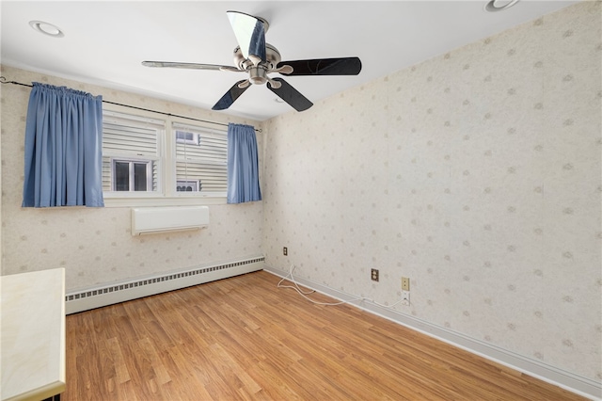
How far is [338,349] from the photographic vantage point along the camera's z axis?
192 cm

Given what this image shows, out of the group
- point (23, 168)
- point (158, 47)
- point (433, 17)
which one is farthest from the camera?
point (23, 168)

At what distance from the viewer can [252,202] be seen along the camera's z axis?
3.85 meters

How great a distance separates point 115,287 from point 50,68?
217cm

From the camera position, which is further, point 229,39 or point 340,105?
point 340,105

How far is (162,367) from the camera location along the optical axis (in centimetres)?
172

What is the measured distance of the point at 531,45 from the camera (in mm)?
1621

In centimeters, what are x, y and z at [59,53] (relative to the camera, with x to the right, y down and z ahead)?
(-193, -118, 199)

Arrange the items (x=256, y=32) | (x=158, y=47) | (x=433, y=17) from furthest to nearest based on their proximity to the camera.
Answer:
(x=158, y=47), (x=433, y=17), (x=256, y=32)

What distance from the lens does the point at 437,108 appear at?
2.04 m

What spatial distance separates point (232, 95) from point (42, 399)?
74.1 inches

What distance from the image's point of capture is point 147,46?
6.23 ft

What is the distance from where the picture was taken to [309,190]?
3.16 metres

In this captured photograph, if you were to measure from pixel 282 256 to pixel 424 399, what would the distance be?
2.38 m

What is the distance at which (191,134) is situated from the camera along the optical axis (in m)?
3.29

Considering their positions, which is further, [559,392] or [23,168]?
[23,168]

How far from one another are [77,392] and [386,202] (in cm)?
259

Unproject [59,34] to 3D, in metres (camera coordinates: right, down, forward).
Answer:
(-1.70, -1.17, 1.76)

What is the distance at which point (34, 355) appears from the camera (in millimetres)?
685

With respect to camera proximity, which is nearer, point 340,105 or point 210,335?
point 210,335

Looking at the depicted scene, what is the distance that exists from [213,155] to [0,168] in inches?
77.4

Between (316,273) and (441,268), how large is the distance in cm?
146

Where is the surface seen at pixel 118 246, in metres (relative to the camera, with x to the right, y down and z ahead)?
(-1.99, 0.50, 2.72)
